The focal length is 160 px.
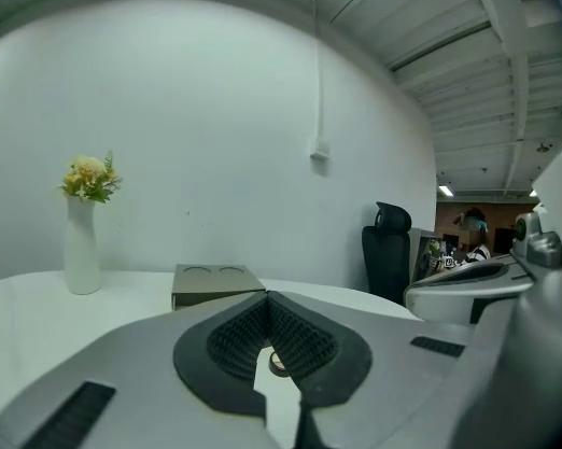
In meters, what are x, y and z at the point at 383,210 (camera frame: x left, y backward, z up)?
(-0.531, -0.773, 0.067)

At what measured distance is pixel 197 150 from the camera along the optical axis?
1.634ft

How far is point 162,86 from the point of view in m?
0.397

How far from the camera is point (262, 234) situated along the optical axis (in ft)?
2.100

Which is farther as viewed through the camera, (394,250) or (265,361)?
(394,250)

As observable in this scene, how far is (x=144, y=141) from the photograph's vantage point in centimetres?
40.9

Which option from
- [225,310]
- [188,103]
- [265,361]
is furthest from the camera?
[188,103]

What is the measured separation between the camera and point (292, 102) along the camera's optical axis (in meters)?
0.643

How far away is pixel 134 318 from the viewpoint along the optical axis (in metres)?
0.234

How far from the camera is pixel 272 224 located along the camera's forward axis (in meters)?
0.656

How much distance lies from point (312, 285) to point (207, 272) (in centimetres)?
39.2

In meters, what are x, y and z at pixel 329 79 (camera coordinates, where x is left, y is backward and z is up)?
(-0.307, -0.734, 0.841)

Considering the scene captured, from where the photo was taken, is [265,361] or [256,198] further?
[256,198]

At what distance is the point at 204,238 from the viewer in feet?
1.780

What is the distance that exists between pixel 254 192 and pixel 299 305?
1.828ft

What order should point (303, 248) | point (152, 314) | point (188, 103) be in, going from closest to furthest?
point (152, 314) < point (188, 103) < point (303, 248)

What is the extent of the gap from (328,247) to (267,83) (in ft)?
2.731

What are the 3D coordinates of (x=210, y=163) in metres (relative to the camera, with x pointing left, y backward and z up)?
(0.251, -0.524, 0.220)

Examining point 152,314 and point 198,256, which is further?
point 198,256

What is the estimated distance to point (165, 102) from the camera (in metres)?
0.417

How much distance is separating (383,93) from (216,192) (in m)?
1.516

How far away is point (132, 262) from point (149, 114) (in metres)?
0.538

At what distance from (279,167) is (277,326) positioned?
0.626 meters
